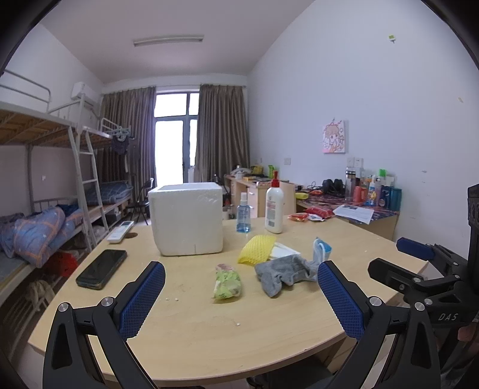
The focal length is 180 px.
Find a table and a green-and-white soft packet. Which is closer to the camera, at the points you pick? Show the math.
Table: at (191, 343), depth ≈ 18.4 cm
Green-and-white soft packet: at (227, 285), depth ≈ 27.7 cm
Compare the depths: 18.4 < 27.7
Answer: table
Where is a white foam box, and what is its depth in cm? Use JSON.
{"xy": [187, 218], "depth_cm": 40.6}
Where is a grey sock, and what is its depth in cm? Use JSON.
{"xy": [284, 273], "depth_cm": 30.7}
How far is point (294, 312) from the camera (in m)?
0.245
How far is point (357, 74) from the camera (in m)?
0.958
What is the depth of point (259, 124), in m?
3.096
